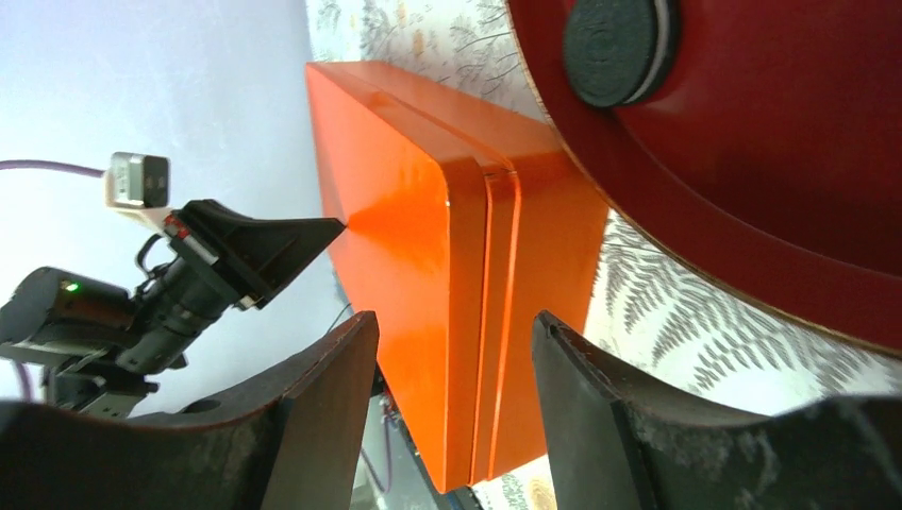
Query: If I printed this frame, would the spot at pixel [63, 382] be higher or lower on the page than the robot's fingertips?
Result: lower
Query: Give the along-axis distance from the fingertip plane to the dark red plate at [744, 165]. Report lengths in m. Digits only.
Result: 0.034
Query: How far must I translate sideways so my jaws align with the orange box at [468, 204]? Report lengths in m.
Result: right by 0.006
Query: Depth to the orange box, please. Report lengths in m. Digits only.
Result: 0.175
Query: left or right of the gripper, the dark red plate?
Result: right
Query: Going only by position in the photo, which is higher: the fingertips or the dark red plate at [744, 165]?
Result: the dark red plate at [744, 165]
